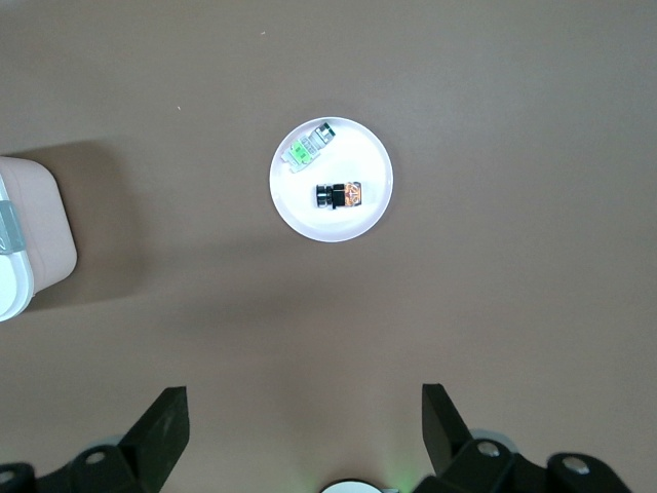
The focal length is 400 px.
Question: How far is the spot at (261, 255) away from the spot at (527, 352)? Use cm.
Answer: 46.2 cm

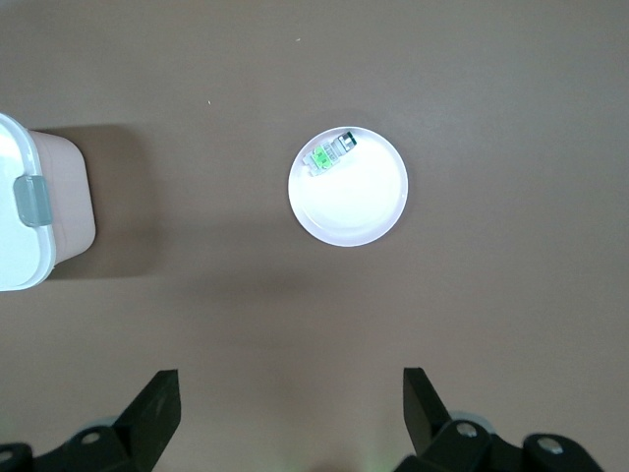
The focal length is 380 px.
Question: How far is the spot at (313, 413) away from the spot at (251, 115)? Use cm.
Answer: 52.4 cm

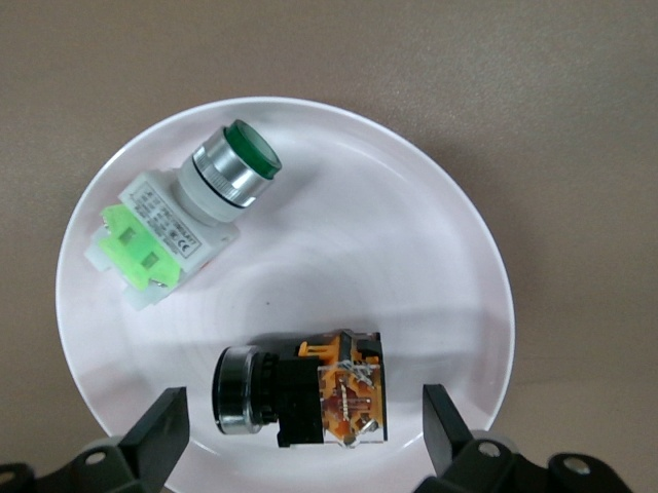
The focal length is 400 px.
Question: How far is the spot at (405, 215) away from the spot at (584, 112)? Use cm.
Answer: 7.3 cm

